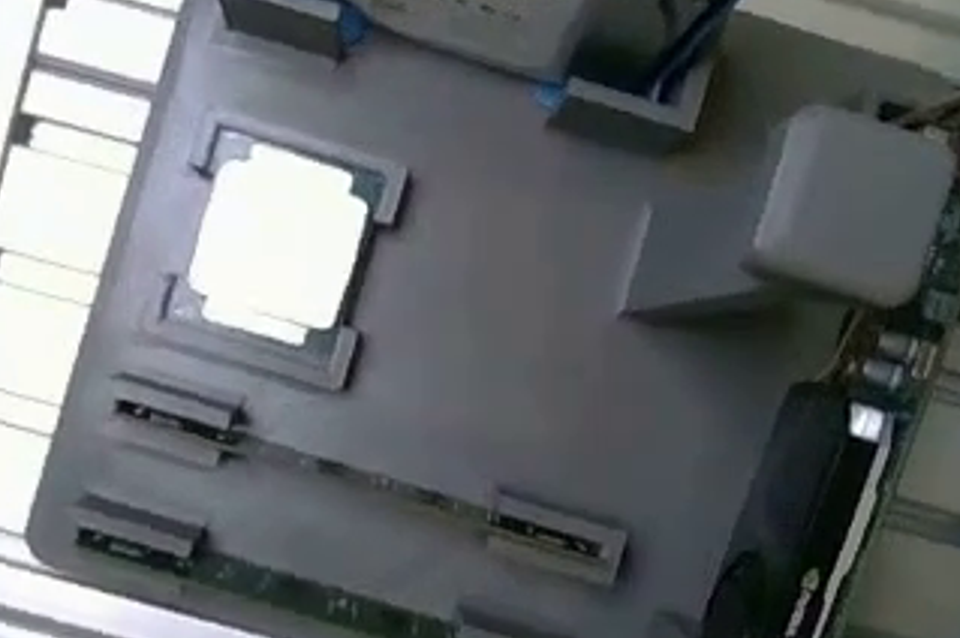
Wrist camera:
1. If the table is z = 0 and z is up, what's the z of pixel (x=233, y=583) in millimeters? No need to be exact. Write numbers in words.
twenty-nine millimetres
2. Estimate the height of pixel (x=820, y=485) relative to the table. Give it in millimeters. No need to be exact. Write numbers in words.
eighty-four millimetres
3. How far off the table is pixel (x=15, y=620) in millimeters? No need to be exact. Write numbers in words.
zero millimetres
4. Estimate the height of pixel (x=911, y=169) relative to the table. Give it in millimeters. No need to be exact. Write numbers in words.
one hundred fifty-one millimetres
